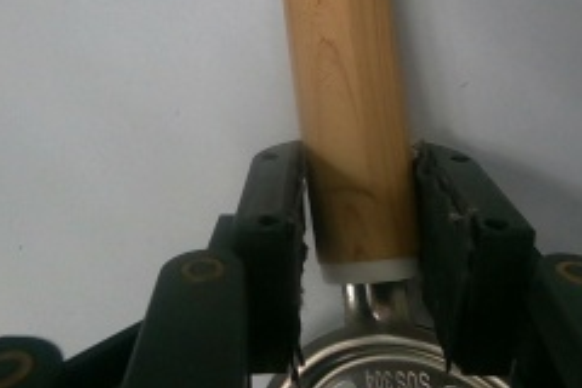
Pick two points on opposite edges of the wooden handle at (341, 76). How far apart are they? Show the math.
Actual size: about 1.9 cm
Opposite edges: (293, 83), (399, 69)
Apparent size = sqrt((399 - 293)^2 + (83 - 69)^2) = 107 px
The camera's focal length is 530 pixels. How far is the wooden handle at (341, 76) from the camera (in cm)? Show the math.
Depth = focal length * actual size / apparent size = 530 * 1.9 / 107 = 9.4 cm
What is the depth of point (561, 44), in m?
0.105
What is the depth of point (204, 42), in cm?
13.1
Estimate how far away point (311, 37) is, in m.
0.095
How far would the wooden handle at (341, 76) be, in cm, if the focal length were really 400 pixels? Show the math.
Depth = focal length * actual size / apparent size = 400 * 1.9 / 107 = 7.1 cm
